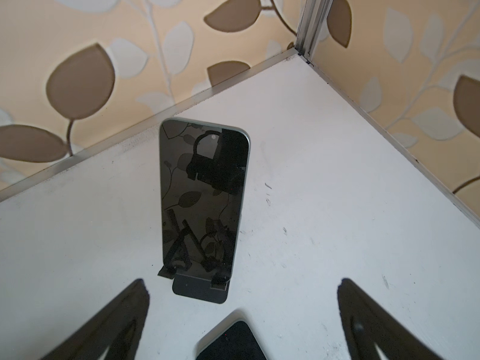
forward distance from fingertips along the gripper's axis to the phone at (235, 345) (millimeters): 61
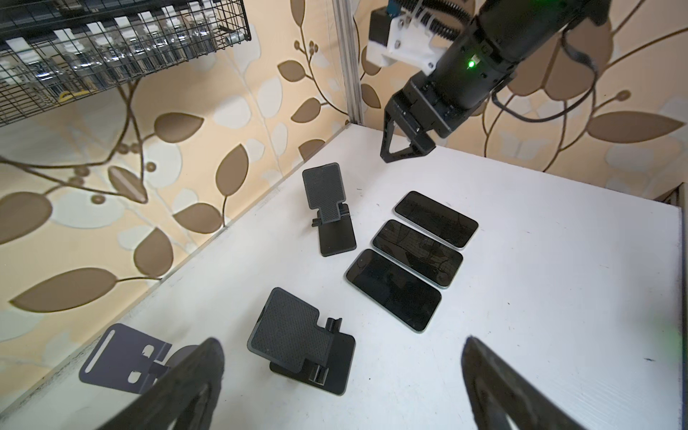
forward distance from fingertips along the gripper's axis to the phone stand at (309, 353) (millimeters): 123
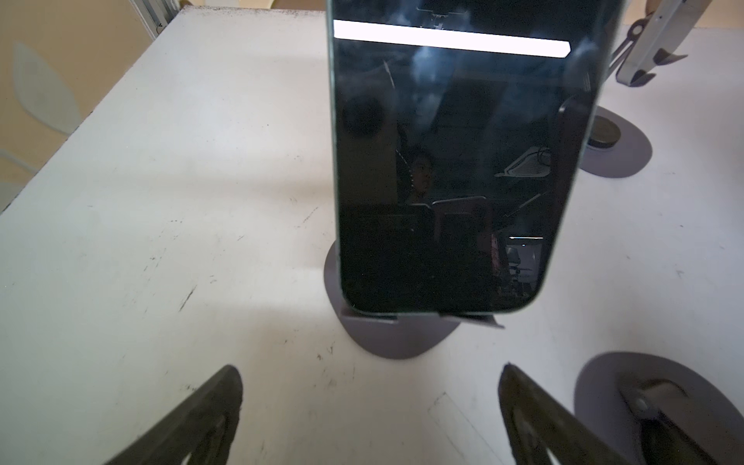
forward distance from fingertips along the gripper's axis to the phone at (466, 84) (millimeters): 12
